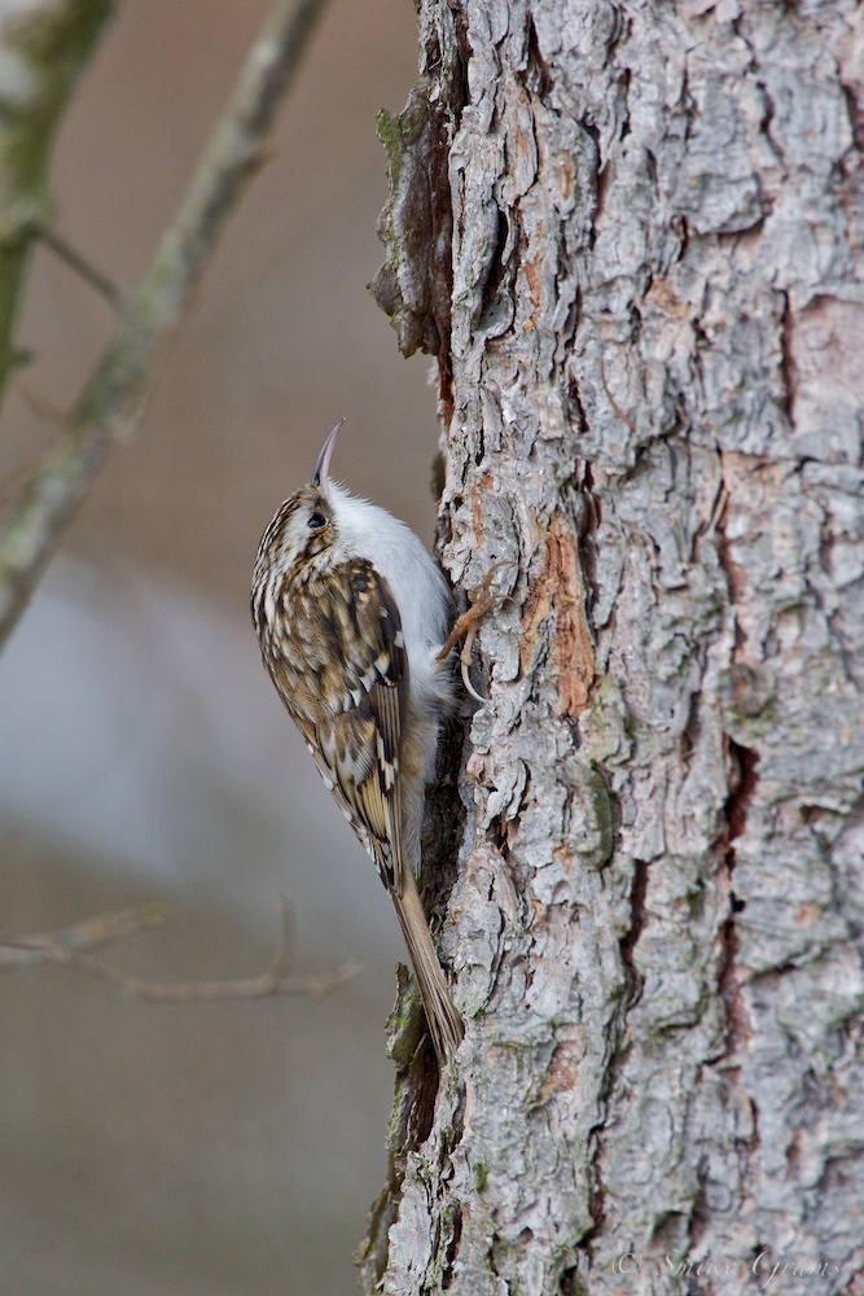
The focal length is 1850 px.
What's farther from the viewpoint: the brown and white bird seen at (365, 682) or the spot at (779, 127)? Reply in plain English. Probably the brown and white bird seen at (365, 682).
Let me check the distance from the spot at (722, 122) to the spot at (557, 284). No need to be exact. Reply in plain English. About 38 mm, straight-line.
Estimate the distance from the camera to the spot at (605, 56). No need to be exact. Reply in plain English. I'd say 280 mm.
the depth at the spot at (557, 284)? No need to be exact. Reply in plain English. Somewhere near 292 mm.
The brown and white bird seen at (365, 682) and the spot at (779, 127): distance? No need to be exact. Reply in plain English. Straight line: 168 mm.
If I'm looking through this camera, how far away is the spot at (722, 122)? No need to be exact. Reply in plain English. It's roughly 268 mm from the lens.
